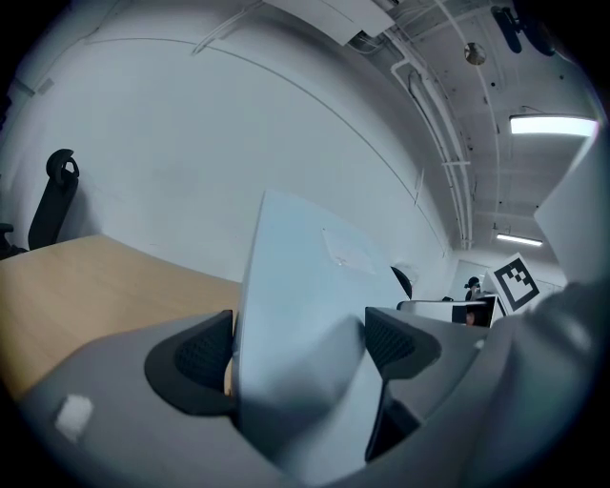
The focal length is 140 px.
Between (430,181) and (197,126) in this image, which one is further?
(430,181)

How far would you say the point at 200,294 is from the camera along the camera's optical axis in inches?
19.95

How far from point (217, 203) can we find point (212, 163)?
0.695 feet

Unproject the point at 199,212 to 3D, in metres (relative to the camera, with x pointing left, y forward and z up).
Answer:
(0.525, 0.624, 0.152)

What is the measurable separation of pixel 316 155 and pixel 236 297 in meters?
0.941

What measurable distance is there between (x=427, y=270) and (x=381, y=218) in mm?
1841

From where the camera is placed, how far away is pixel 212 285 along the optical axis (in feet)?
2.006

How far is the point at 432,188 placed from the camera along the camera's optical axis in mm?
1751

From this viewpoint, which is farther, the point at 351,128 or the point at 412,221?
the point at 412,221

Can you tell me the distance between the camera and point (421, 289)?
2.108 m

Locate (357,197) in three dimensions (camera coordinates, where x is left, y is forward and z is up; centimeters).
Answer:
(-41.8, 105.4, 34.6)

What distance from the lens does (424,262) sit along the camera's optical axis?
75.78 inches

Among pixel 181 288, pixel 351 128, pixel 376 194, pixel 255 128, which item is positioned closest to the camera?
pixel 181 288

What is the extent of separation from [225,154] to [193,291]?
2.207 ft

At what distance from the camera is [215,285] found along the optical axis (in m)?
0.629

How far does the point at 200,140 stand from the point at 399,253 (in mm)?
1982

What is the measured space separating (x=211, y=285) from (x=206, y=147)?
69.8 centimetres

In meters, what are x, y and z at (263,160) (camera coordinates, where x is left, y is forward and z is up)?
(0.224, 0.717, 0.451)

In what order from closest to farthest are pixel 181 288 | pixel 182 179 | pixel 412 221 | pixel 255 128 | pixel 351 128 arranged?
pixel 181 288 < pixel 182 179 < pixel 255 128 < pixel 351 128 < pixel 412 221

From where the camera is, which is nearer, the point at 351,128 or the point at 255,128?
the point at 255,128

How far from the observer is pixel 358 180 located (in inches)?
40.69

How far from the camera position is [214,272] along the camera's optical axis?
27.65 inches

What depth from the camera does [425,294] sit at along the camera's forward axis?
2.308m
